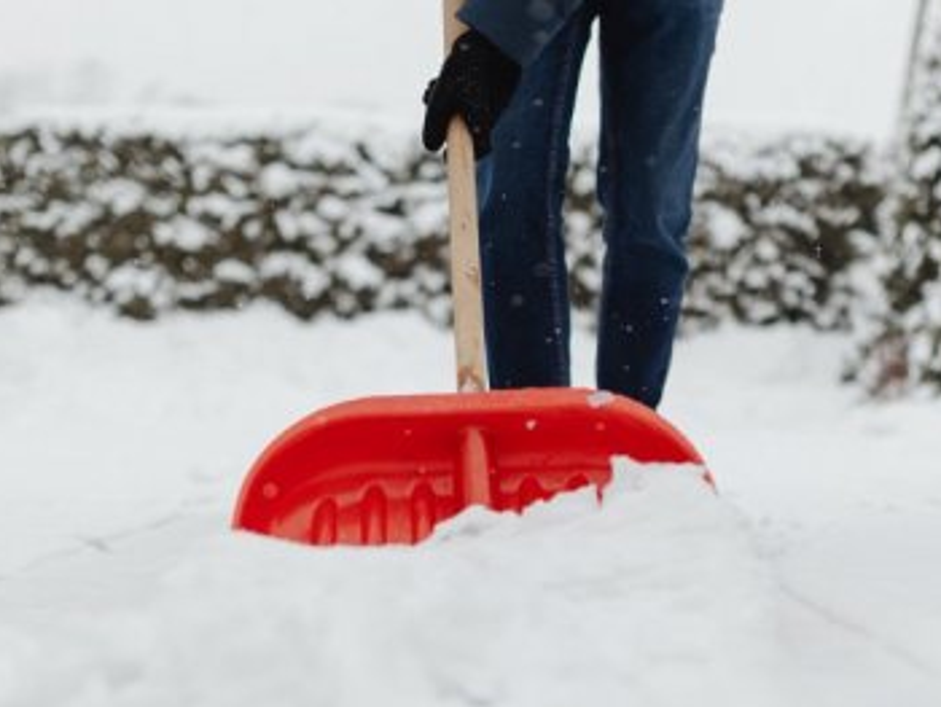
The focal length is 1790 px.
the red plastic scoop at 444,461 depth (from camera): 1.9 meters
the black glove at 471,92 depth (from camera): 2.1 meters
the spot at pixel 643,321 depth (from camera): 2.4 meters
